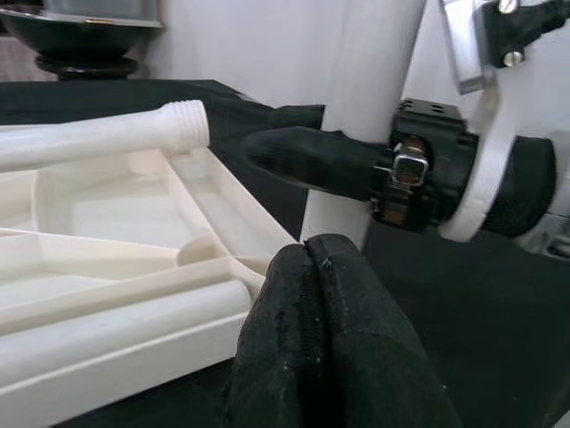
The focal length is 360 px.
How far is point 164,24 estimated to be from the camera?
3.182ft

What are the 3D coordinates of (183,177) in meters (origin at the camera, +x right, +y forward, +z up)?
(-0.103, 0.358, 0.040)

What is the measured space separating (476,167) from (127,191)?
30.2 centimetres

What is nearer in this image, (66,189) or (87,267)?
(87,267)

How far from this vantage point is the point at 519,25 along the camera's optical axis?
0.421 ft

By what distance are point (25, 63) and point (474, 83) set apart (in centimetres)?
132.5

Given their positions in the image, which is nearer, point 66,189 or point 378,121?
point 378,121

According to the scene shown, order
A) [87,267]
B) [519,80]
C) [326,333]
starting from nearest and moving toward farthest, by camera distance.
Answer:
[326,333] < [519,80] < [87,267]

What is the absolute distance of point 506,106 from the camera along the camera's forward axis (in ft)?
0.469

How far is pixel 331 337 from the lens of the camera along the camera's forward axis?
62 millimetres

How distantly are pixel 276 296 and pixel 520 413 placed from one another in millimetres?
219

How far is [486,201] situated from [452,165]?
2.1cm

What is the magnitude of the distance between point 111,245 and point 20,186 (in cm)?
15.4

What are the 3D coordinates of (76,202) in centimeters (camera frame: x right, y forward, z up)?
(-18.6, 31.9, 1.4)

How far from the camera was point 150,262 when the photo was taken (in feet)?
0.757

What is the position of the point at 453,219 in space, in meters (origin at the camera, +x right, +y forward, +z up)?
(0.073, 0.163, 0.000)

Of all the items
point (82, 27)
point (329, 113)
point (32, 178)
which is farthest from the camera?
point (82, 27)

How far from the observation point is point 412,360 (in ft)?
0.189

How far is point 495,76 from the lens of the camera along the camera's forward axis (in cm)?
13.9

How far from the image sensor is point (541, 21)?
12.7cm

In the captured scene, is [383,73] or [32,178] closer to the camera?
[383,73]

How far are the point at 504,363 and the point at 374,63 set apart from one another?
0.690ft

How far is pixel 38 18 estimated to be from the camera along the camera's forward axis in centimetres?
85.2
